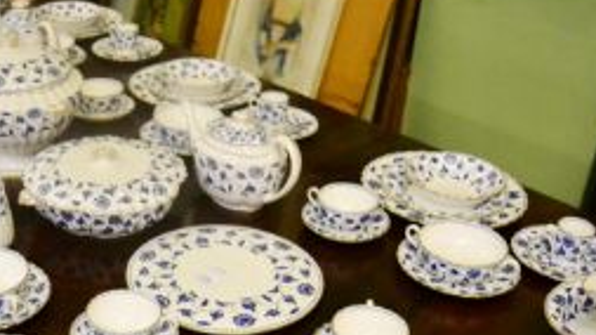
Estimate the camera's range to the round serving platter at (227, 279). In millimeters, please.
1680 mm
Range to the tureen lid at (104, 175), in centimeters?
174.4 cm
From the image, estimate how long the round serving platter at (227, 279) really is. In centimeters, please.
25.6 cm
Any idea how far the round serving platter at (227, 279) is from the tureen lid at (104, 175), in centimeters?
22.8 cm
